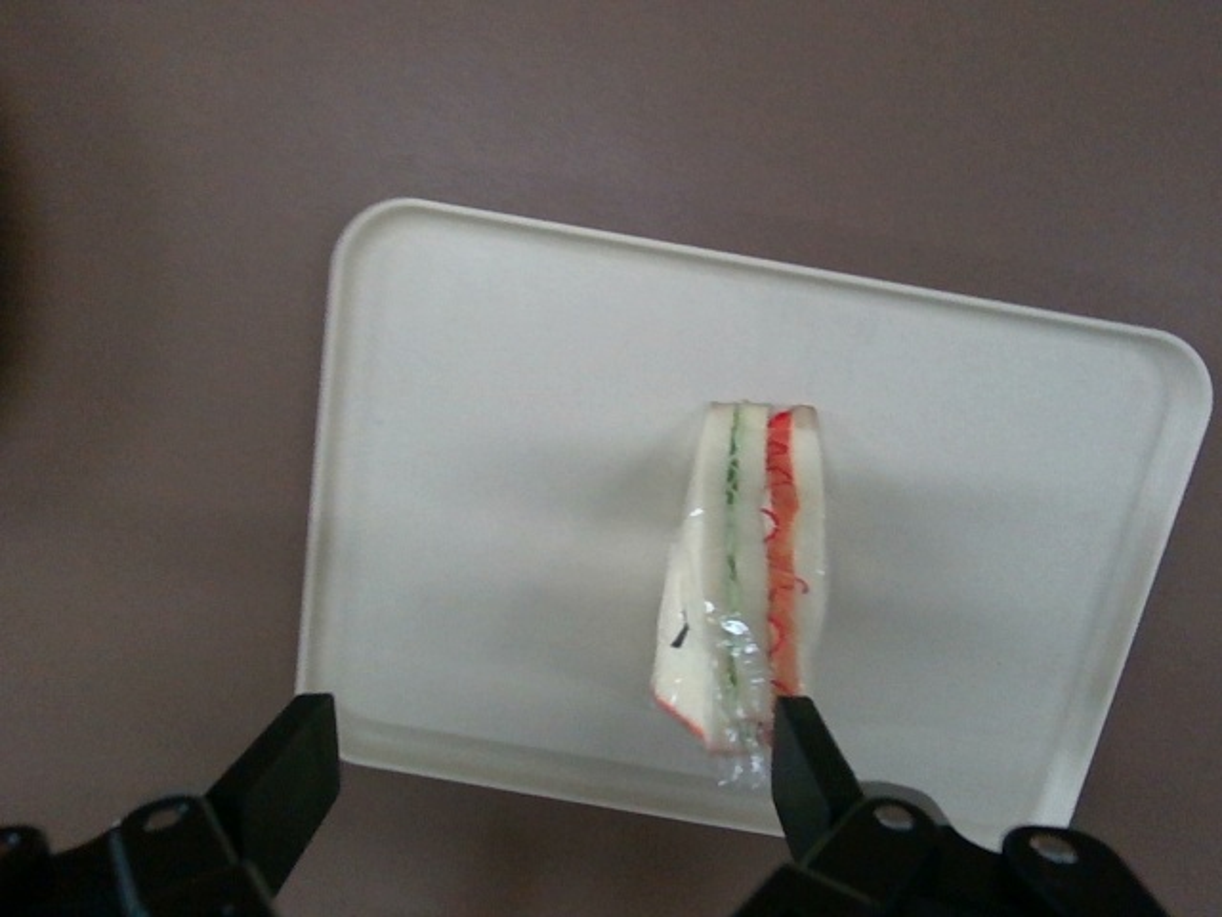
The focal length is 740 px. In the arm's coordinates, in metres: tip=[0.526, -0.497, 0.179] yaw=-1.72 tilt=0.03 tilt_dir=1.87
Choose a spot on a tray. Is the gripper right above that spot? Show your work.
Tray: pixel (524, 371)
Where the gripper would land: (599, 513)
Offset right in the image: about -0.032 m
Offset up in the image: about 0.065 m
Image right, in the arm's axes = (cos(yaw), sin(yaw)) = (cos(-1.72), sin(-1.72)) = (-0.149, -0.989)
Image up, in the arm's axes = (-sin(yaw), cos(yaw)) = (0.989, -0.149)
Move = offset right * image right + offset up * image up = -0.032 * (-0.149, -0.989) + 0.065 * (0.989, -0.149) = (0.069, 0.022) m
Goal = tip + move = (0.526, -0.497) + (0.069, 0.022) = (0.595, -0.475) m
Length of the move = sqrt(0.069^2 + 0.022^2) = 0.072 m
Lined up (within 0.02 m)? 0.072 >= 0.02, so no
